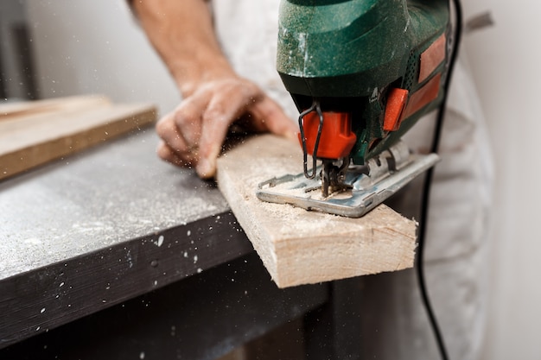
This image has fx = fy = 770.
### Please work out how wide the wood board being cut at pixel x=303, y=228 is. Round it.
Measured across, the wood board being cut at pixel x=303, y=228 comes to 0.08 m.

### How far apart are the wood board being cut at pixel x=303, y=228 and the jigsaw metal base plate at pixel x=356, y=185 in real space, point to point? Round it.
As the crow flies, the wood board being cut at pixel x=303, y=228 to the jigsaw metal base plate at pixel x=356, y=185 is 0.07 m.

